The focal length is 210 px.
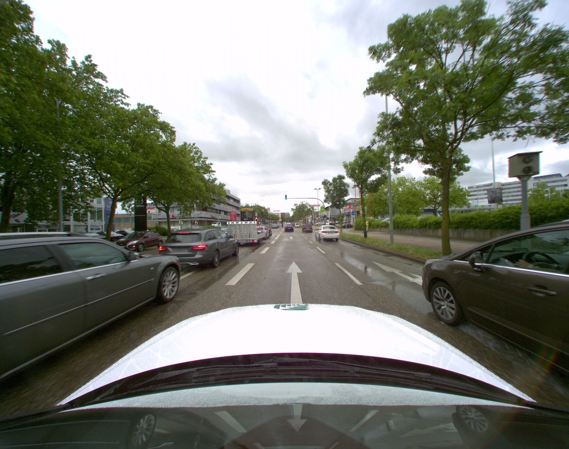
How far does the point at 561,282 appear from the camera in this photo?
1846 millimetres

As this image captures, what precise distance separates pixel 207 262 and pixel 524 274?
752cm

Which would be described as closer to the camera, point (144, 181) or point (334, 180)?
point (144, 181)

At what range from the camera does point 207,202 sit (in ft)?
90.9

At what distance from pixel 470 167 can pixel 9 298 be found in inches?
556

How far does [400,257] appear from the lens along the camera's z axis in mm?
9225

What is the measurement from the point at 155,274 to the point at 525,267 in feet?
17.3

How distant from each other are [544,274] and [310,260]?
7397 mm

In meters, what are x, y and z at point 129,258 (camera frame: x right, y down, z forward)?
(-2.60, 0.58, 3.49)

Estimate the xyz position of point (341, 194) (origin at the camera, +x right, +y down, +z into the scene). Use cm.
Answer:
(615, -331, 2495)

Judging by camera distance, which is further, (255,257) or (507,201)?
(507,201)

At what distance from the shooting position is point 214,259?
771 cm

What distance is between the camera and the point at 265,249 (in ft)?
43.6

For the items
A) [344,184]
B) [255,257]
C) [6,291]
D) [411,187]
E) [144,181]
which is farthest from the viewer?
[411,187]

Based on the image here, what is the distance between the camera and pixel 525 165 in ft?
17.6

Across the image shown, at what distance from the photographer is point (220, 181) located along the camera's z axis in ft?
99.0

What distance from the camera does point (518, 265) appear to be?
2351 millimetres

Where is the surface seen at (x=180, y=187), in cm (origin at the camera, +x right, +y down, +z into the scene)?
(-1061, -347, 2100)

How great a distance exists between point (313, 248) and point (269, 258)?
436cm

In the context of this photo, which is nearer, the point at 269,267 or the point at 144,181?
the point at 269,267

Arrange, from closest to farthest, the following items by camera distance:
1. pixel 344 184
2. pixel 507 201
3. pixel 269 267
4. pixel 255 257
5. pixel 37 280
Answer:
1. pixel 37 280
2. pixel 269 267
3. pixel 255 257
4. pixel 507 201
5. pixel 344 184

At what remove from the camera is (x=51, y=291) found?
2.21 m

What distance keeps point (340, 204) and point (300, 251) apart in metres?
14.6
